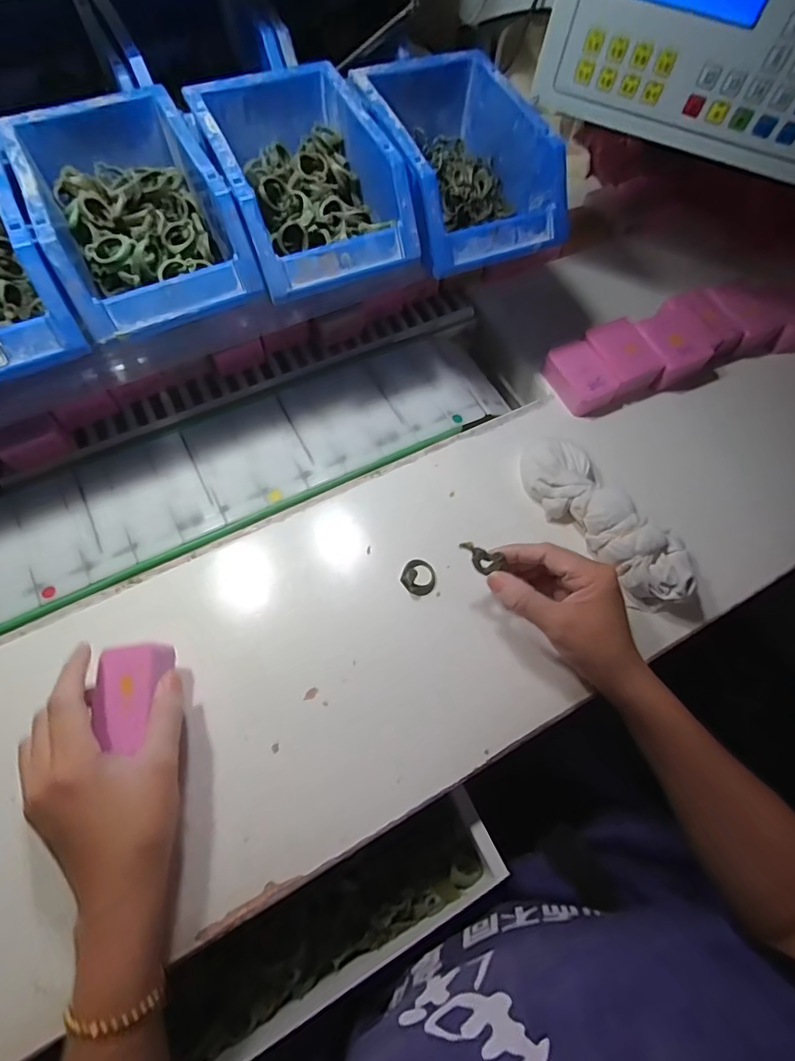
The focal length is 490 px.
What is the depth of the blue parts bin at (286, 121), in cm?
38.5
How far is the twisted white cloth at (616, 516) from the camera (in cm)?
42.9
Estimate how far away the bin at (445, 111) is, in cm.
40.2
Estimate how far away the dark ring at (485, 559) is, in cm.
37.2
